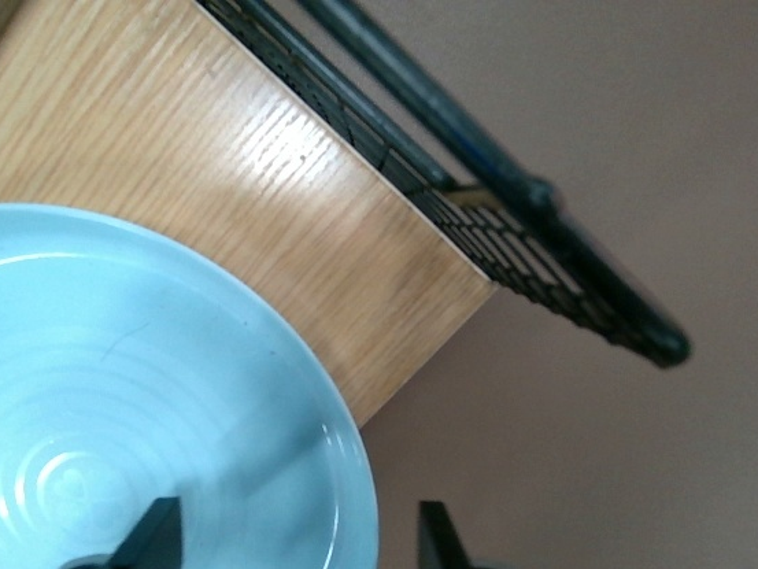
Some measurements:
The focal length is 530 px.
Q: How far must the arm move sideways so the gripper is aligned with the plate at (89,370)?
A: Left: 6.3 centimeters.
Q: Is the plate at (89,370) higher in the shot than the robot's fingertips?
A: Yes.
